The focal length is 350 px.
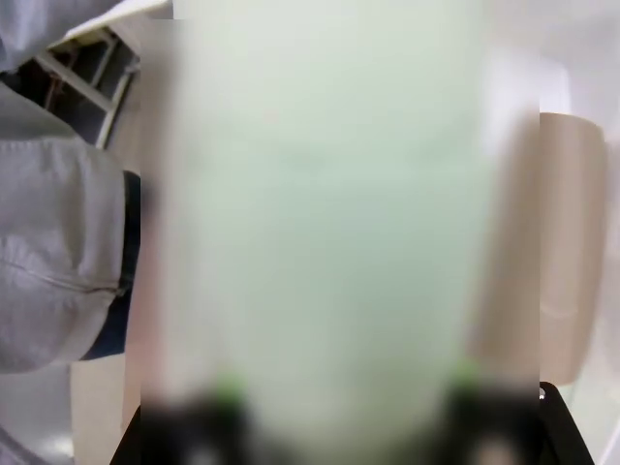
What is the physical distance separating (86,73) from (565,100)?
9.049 ft

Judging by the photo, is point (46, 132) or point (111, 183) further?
point (111, 183)

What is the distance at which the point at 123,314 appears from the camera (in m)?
0.455

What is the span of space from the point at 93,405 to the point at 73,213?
5.372 ft

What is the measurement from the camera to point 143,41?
1615 millimetres

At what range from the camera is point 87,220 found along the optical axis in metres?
0.390

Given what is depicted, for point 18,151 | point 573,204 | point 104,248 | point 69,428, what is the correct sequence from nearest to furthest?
point 18,151
point 573,204
point 104,248
point 69,428

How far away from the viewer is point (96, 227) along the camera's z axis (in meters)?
0.403

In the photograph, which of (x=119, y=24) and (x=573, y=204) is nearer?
(x=573, y=204)

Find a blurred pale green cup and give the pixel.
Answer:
(329, 213)

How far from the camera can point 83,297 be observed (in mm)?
378

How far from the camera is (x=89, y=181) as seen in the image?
401 mm

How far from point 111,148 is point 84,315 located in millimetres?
1729

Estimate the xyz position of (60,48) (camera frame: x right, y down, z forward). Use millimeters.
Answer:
(-2108, -1604, 2090)

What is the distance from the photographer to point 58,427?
57.67 inches

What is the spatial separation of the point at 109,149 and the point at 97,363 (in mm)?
1188

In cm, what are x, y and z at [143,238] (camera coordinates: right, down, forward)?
(-25.0, -0.1, 48.5)

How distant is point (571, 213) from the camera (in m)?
0.345
